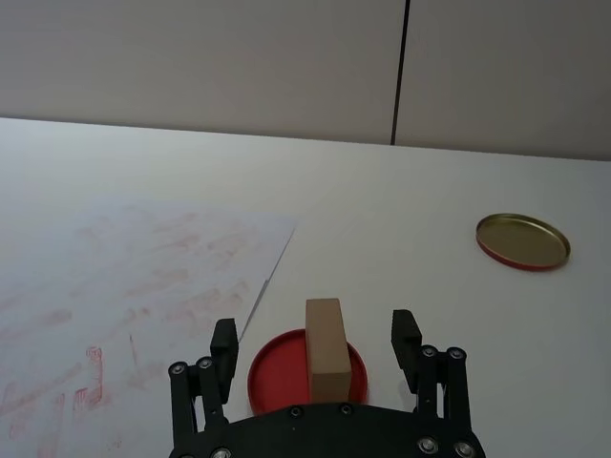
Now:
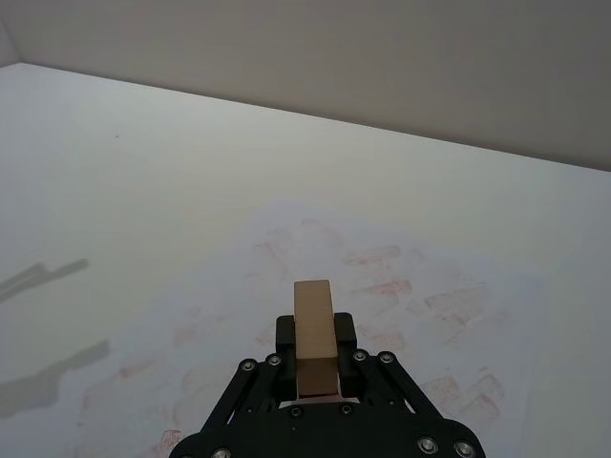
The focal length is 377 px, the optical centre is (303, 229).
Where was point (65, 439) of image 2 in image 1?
out of view
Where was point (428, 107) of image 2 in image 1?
[227, 109]
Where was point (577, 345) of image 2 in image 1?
[304, 253]
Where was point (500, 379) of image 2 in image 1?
[249, 282]
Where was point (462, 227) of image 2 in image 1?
[245, 193]
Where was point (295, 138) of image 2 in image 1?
[120, 147]
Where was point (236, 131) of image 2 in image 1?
[65, 147]
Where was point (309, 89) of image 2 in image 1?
[131, 104]
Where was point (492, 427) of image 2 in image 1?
[236, 310]
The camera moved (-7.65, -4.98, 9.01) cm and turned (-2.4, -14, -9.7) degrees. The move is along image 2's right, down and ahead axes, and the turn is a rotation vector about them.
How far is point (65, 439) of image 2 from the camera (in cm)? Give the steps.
Match in image 1: out of view, so can't triangulate
Depth by eye: about 17.6 cm
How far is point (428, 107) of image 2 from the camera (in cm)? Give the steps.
Match in image 1: (227, 109)
Lens distortion: small
Without the rotation = (227, 109) rotated by (2.4, 14, 9.7) degrees = (342, 90)
Disparity in x = 342 - 428 = -86 px
Pixels from centre = 342 - 303 = 39 px
Depth = (focal length * move right - pixels from centre * move ahead) / disparity = (377 * (-7.65) - 39 * 9.01) / (-86) = (-2884.05 - 351.39) / (-86) = -3235.44 / (-86) = 37.6 cm
